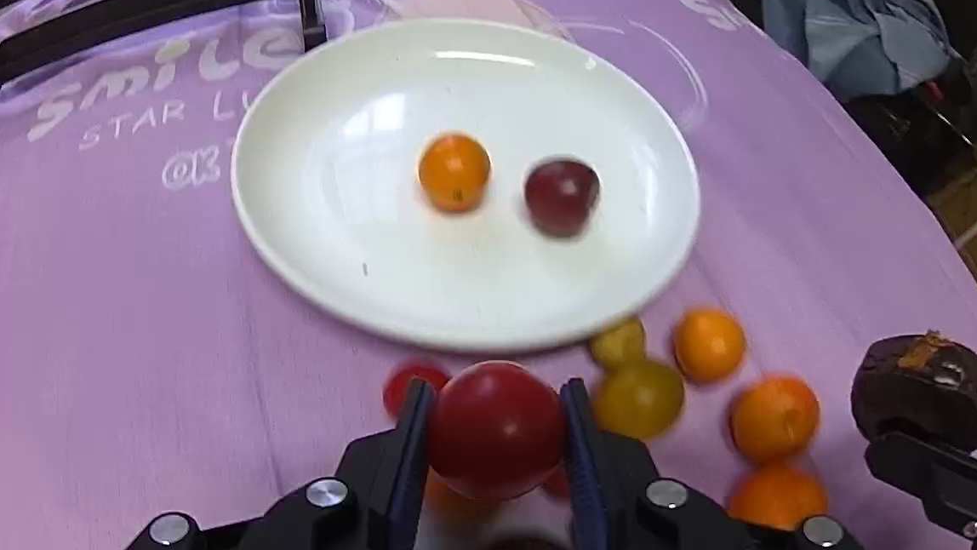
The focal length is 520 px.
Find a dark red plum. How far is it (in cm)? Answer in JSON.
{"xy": [562, 196], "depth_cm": 25.2}
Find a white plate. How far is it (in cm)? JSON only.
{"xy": [331, 251], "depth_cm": 24.8}
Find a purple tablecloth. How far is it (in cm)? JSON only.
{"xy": [76, 302], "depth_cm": 21.5}
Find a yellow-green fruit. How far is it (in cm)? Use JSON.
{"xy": [637, 398], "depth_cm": 20.2}
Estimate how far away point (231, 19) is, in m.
0.369
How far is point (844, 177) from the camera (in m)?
0.347
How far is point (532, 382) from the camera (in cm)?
11.1
